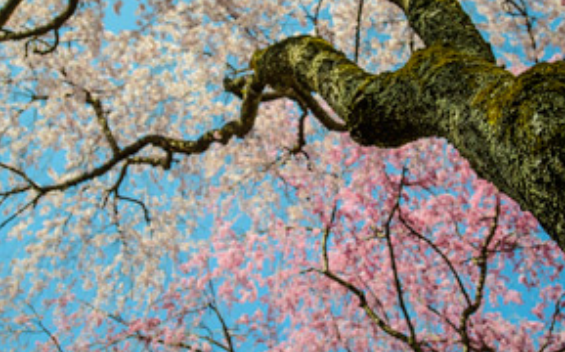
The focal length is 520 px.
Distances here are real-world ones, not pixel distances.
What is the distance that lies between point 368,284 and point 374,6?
4.57m

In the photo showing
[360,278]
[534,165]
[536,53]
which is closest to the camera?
[534,165]

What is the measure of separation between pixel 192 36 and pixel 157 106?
1.34 meters

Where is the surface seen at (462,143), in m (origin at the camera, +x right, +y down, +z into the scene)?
(0.62, -0.12, 1.76)

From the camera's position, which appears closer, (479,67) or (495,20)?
(479,67)

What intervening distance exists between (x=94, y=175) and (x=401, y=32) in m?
5.35

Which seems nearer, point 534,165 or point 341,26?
point 534,165

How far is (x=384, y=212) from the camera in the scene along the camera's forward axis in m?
7.54

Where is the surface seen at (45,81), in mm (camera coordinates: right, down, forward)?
(-2853, -1190, 6435)

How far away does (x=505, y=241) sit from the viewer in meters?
6.51

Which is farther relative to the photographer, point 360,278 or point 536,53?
point 360,278

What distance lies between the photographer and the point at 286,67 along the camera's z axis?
3.18m

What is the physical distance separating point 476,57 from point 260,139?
259 inches

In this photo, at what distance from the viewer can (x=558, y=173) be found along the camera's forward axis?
1288mm

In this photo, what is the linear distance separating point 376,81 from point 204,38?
6587 mm

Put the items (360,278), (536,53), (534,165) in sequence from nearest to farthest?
(534,165) → (536,53) → (360,278)

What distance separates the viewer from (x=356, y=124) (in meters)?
2.28

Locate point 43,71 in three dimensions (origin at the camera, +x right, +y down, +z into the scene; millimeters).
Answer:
(-2967, -1349, 6623)

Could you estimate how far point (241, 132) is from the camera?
4.66m

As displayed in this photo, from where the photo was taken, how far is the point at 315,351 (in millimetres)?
9559

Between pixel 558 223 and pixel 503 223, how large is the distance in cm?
661

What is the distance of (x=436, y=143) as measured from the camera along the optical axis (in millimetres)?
8602

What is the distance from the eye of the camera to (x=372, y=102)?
2.20m
